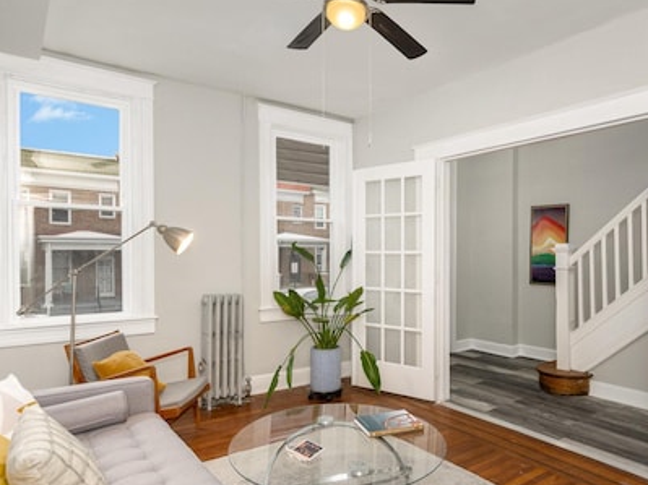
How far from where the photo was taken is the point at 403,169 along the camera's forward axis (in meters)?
4.36

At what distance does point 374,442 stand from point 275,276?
8.01 feet

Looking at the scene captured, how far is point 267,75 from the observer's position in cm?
406

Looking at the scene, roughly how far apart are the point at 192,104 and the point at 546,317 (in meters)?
4.68

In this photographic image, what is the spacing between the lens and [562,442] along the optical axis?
3045mm

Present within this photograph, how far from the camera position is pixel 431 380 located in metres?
4.05

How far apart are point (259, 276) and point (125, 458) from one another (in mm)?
2485

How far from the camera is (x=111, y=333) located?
3.75 metres

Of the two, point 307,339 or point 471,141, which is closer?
point 471,141

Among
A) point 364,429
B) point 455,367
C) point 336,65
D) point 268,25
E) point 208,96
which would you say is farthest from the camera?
point 455,367

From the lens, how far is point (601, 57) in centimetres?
282

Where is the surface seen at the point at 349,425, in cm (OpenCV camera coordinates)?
(16, 106, 266)

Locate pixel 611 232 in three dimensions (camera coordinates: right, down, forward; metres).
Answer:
(3.00, -0.11, 4.45)

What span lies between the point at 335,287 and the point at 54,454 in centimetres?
348

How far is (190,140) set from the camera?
436cm

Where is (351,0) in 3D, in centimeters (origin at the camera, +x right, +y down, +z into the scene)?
(14, -110, 218)

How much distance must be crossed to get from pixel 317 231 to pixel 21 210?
242 cm

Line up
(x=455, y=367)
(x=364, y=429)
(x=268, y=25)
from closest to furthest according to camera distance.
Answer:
1. (x=364, y=429)
2. (x=268, y=25)
3. (x=455, y=367)

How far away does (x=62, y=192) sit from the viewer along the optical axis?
3.94 m

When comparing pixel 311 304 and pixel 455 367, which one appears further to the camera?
pixel 455 367

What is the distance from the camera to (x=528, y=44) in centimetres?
315

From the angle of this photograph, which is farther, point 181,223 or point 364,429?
point 181,223

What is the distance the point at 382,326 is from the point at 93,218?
262 cm
